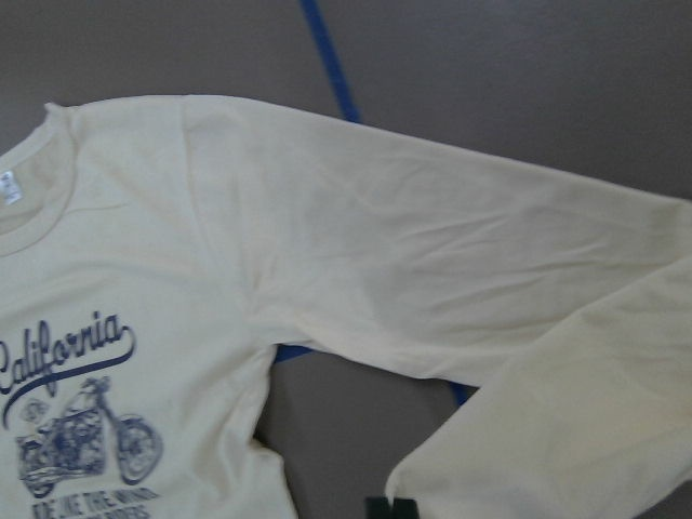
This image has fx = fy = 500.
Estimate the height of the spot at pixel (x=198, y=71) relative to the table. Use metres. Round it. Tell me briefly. It's 0.00 m up.
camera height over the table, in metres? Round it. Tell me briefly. The camera is at 0.29 m.
